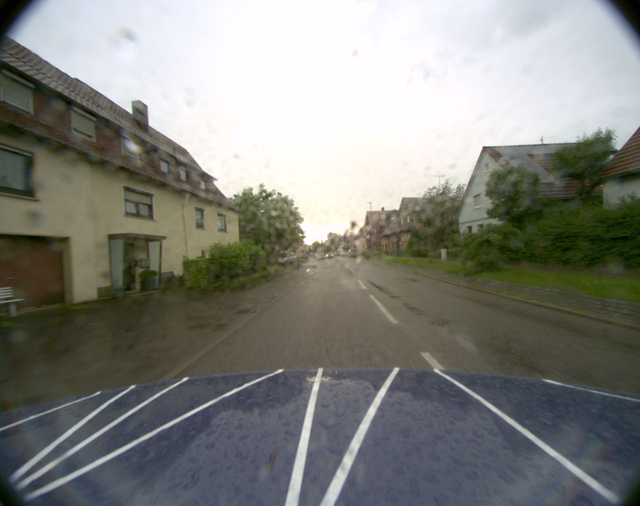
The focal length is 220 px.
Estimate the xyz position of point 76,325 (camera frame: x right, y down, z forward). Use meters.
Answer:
(-6.23, 1.78, 5.71)

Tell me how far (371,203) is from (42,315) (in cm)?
3243

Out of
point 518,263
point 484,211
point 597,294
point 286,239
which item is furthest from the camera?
point 286,239

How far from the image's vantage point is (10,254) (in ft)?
20.5

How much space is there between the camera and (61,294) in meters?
7.32

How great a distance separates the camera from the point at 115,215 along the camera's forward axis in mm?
8854

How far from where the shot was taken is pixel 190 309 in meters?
7.25

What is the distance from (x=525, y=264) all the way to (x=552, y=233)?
7.18ft

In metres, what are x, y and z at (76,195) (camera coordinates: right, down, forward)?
(-8.25, -2.03, 7.58)

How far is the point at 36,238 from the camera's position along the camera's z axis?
6588 mm

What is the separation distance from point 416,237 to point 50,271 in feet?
107

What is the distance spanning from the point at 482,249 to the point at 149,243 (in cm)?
1431

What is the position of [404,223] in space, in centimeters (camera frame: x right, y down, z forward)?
(1273, -480, 3431)

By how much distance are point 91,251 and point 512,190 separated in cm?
1877

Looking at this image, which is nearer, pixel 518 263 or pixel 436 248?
pixel 518 263

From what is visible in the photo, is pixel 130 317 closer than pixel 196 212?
Yes

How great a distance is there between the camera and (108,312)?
6.79 m

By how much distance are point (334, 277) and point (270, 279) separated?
414cm

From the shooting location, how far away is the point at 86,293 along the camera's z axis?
7.75 m

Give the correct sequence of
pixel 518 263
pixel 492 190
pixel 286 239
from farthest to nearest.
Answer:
pixel 286 239 > pixel 492 190 > pixel 518 263

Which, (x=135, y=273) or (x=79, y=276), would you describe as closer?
(x=79, y=276)

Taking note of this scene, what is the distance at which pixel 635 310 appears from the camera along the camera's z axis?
4349 millimetres

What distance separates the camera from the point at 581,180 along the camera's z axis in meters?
11.1
